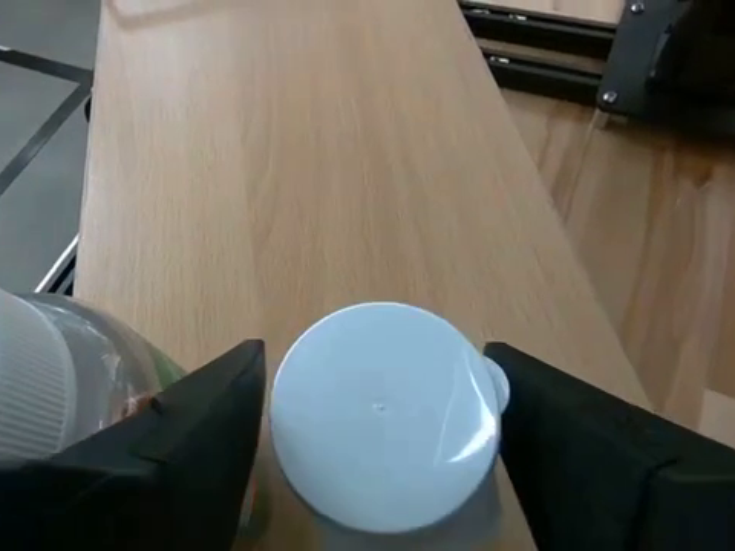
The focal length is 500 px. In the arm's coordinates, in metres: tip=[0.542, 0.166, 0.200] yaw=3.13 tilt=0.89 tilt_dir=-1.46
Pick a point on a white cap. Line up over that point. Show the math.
White cap: at (388, 395)
Going straight down, the gripper lands at: (384, 366)
Gap right in the picture ~ 0.002 m
Gap up in the picture ~ -0.015 m
Picture right, in the arm's axes = (cos(yaw), sin(yaw)) = (cos(3.13), sin(3.13)) = (-1.000, 0.012)
Picture up, in the arm's axes = (-sin(yaw), cos(yaw)) = (-0.012, -1.000)
Move = gap right * picture right + gap up * picture up = 0.002 * (-1.000, 0.012) + (-0.015) * (-0.012, -1.000) = (-0.002, 0.015) m
Goal = tip + move = (0.542, 0.166) + (-0.002, 0.015) = (0.540, 0.181) m
Length of the move = sqrt((-0.002)**2 + 0.015**2) = 0.015 m
Lined up already (within 0.02 m)? 0.015 < 0.02, so yes
